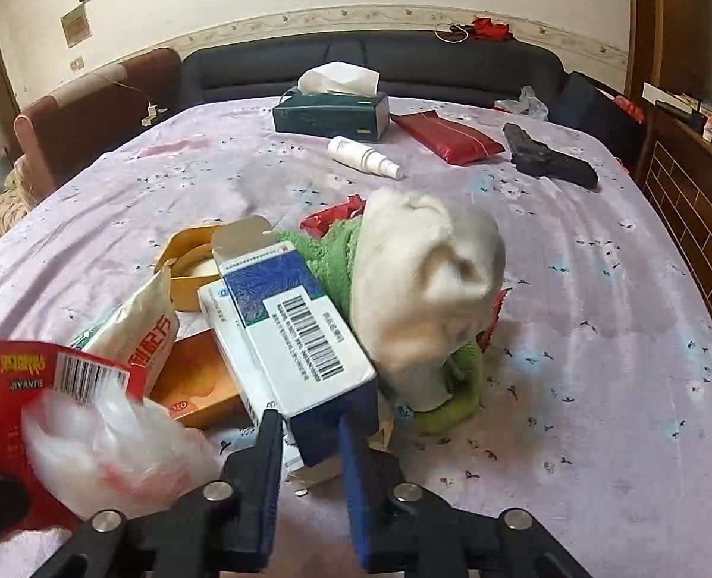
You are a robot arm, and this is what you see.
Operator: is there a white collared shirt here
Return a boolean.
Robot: false
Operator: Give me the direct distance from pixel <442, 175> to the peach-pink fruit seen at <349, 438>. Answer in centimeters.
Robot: not visible
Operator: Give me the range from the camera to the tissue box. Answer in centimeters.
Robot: 43.9 cm
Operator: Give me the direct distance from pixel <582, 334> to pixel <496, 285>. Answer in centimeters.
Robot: 15.1 cm
